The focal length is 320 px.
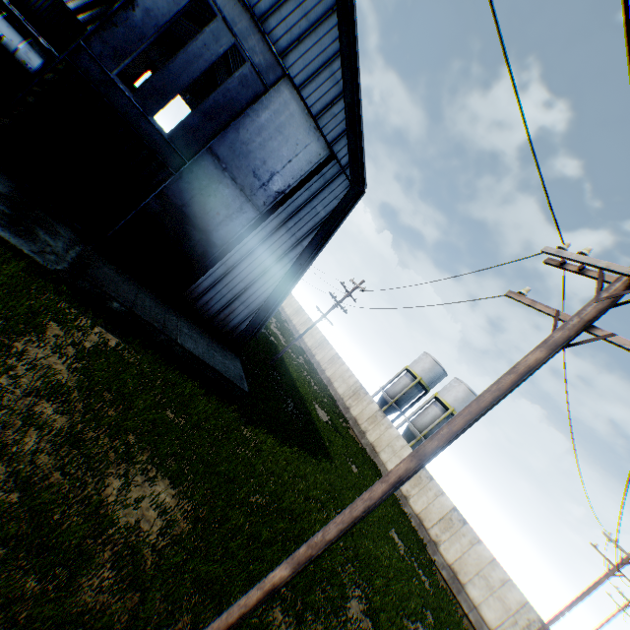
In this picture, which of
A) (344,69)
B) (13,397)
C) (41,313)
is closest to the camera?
(13,397)

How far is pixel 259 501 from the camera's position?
10312 millimetres

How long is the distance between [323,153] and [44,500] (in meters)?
15.2

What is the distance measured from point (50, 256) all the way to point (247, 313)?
28.1 feet

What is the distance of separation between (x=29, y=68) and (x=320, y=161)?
2315 centimetres

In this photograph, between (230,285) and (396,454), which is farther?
(396,454)

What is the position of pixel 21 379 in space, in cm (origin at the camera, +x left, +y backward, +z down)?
(623, -668, 137)

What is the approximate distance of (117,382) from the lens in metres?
8.88

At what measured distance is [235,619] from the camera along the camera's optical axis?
4426 millimetres

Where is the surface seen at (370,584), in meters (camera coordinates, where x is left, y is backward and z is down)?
(-2.23, -12.62, 10.78)

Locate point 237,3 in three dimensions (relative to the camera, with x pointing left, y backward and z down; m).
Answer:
(2.80, -11.40, -11.27)

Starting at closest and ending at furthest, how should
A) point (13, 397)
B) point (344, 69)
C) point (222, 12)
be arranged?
point (13, 397) < point (222, 12) < point (344, 69)

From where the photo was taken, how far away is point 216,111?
12.6m

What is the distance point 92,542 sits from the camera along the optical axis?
529 cm

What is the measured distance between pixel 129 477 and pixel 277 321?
38.8 meters

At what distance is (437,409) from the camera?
36.0 metres

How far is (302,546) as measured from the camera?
4.48m

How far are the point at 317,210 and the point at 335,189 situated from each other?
1.34m

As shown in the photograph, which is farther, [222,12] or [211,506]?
[222,12]

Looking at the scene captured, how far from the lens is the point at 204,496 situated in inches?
334

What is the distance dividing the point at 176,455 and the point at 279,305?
9.52m

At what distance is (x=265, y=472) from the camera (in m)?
11.7

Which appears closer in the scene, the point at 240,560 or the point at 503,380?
the point at 503,380
